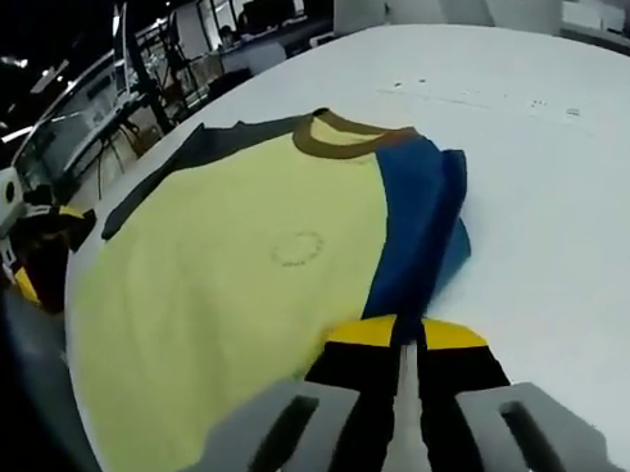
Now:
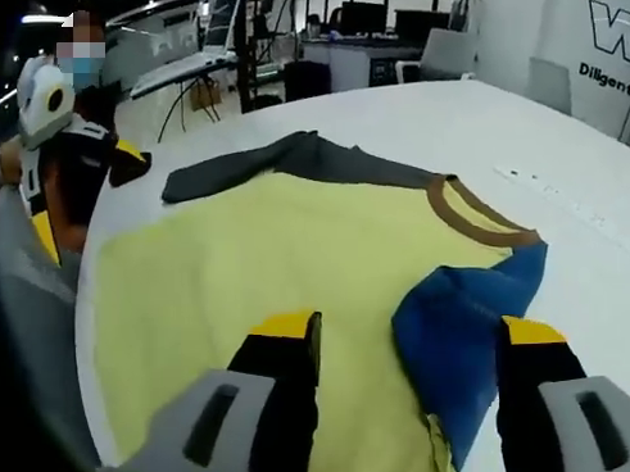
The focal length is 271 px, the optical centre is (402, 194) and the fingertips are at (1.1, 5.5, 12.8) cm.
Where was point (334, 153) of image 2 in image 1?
[219, 136]
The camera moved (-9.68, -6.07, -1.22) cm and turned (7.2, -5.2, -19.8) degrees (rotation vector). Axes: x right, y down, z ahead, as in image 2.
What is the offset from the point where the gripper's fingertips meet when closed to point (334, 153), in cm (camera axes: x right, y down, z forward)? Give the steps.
Same point in image 1: (219, 136)
Lens distortion: too large to triangulate
Depth ≈ 34.7 cm
Right of the camera ≈ -9.0 cm
Down from the camera ≈ -5.4 cm
From the fingertips = (right, down, depth) − fingertips = (-9.0, -5.4, 34.7) − (1.1, 5.5, 12.8) = (-10.1, -10.9, 21.9) cm
Between the fingers? no
